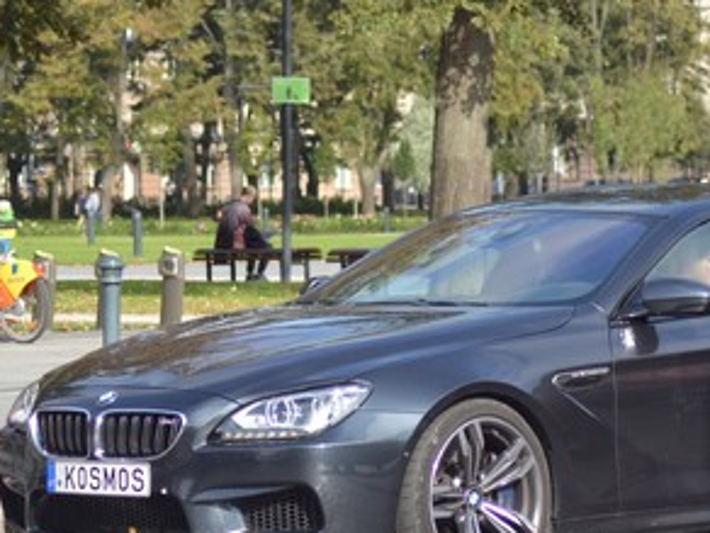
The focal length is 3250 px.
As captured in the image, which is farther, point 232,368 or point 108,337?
point 108,337

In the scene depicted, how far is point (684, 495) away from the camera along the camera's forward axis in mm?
11865

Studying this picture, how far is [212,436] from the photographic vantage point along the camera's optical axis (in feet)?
35.9

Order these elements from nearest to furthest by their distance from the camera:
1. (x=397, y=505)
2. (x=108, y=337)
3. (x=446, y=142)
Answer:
1. (x=397, y=505)
2. (x=108, y=337)
3. (x=446, y=142)

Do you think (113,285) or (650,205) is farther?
(113,285)

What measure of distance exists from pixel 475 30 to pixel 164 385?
30.5 metres

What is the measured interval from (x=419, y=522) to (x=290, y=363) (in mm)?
697

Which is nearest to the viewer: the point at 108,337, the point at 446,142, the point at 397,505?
the point at 397,505

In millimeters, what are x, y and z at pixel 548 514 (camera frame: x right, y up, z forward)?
(683, -877, 11480)

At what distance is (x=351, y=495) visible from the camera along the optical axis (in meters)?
11.0

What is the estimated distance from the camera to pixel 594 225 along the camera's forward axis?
1224cm

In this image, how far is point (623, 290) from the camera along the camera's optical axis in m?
11.8

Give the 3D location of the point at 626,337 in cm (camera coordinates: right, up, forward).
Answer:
(98, -26, 1174)

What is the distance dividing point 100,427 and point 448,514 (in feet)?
4.04

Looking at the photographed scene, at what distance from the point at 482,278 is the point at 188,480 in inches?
65.5

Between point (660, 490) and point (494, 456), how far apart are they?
74 cm

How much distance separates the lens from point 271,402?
1096 centimetres

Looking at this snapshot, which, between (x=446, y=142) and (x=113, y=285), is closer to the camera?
(x=113, y=285)

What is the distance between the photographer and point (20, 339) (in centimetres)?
3056

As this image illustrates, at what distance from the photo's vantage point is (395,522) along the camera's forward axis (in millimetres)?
11088

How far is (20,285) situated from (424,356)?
19.6 metres

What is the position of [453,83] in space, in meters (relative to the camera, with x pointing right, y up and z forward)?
(1.26, 2.33, 41.64)

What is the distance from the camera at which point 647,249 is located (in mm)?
12005
